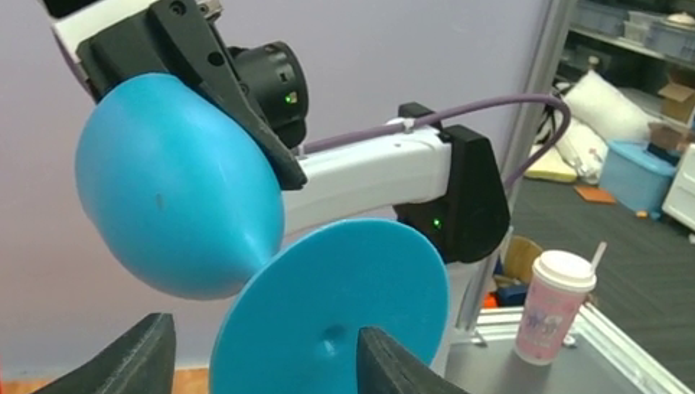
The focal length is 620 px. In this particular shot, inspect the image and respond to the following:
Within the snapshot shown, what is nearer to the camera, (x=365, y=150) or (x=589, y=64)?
(x=365, y=150)

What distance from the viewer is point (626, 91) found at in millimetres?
4543

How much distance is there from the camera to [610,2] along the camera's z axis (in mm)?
4678

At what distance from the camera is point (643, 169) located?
3.88m

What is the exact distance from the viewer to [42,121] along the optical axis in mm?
726

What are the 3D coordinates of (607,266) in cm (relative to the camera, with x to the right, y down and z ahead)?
(125.3, 34.5, 319.4)

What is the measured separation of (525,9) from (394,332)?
2.628ft

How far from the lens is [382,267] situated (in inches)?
6.17

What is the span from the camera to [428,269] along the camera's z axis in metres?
0.17

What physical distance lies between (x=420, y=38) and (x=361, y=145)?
0.40m

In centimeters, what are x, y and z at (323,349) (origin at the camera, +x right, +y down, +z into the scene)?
(-0.6, 3.8, 15.3)

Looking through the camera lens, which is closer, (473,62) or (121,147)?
(121,147)

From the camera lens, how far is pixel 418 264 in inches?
6.40

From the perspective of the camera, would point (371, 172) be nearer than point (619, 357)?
Yes

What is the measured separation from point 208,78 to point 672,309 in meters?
3.03

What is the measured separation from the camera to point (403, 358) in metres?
0.11

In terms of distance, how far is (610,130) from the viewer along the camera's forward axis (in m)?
4.20

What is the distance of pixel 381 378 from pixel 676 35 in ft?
15.18

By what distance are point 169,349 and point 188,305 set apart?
80.6cm

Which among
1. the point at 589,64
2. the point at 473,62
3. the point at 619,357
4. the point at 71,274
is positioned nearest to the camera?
the point at 71,274

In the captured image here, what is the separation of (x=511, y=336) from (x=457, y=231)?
0.61 meters

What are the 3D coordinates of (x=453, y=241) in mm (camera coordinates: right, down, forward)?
(87, 38, 537)

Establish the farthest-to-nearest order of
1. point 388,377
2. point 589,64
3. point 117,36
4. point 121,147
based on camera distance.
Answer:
point 589,64
point 117,36
point 121,147
point 388,377
